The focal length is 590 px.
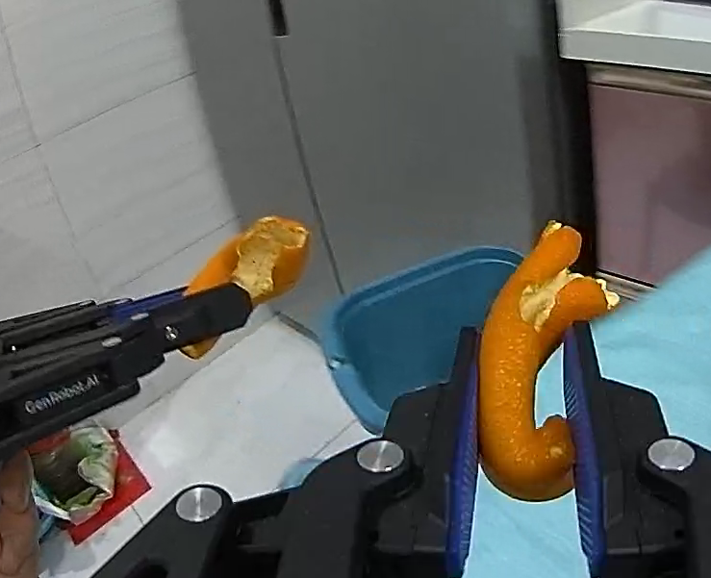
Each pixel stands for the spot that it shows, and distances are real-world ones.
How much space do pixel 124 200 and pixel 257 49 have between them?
568mm

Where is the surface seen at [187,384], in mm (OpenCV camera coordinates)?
(-499, 282, 1668)

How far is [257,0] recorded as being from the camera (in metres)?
1.010

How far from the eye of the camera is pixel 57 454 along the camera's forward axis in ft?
4.504

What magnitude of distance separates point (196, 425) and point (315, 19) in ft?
3.504

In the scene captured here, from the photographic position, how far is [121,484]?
4.625 ft

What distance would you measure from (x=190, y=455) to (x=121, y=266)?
0.500 metres

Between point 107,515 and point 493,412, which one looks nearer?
point 493,412

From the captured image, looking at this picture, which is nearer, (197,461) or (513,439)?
(513,439)

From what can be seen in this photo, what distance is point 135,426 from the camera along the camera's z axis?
157.4 centimetres

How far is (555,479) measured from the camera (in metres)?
0.100

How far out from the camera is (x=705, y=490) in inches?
2.43

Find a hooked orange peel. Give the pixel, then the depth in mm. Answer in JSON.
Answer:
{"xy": [525, 363], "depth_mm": 110}

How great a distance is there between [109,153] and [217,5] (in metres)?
0.461

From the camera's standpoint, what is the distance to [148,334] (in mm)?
223

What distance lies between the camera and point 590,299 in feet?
0.387

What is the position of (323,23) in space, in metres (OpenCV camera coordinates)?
(-0.068, -0.422, 0.894)

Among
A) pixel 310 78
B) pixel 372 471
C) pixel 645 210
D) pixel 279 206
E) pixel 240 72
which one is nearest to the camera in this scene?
pixel 372 471
